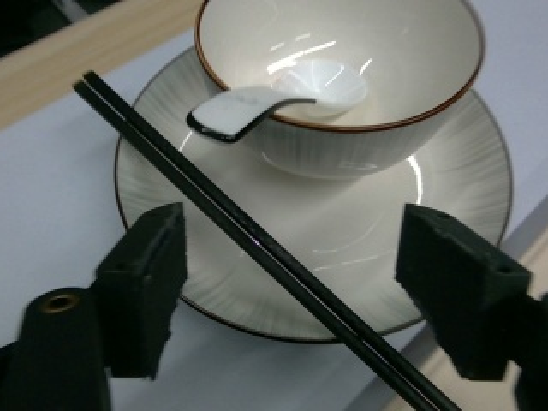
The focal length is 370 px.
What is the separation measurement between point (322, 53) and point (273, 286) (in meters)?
0.12

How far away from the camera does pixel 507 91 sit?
0.23 m

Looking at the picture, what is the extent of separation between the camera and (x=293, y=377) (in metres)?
0.16

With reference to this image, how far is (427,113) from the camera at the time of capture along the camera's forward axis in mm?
126

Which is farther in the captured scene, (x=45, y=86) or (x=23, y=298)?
(x=45, y=86)

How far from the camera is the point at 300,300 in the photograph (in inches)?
5.80

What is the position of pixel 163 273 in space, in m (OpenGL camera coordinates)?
(-0.023, -0.014, -0.078)

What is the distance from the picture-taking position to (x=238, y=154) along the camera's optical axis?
0.656ft

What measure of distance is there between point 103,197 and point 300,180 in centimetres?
10.6

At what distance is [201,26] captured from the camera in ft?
0.50

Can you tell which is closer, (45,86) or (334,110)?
(334,110)

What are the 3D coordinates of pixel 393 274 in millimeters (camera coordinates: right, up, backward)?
(53, -31, -167)

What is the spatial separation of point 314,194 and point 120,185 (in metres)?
0.09

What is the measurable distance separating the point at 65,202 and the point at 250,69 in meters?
0.12

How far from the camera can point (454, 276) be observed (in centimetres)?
7.8

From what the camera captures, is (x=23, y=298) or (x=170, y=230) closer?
(x=170, y=230)

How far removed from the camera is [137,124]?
0.17 meters

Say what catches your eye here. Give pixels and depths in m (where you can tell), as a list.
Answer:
- white bowl [411,77]: 0.175 m
- black chopsticks [257,235]
- spoon [240,108]: 0.110 m
- plate [446,172]: 0.189 m
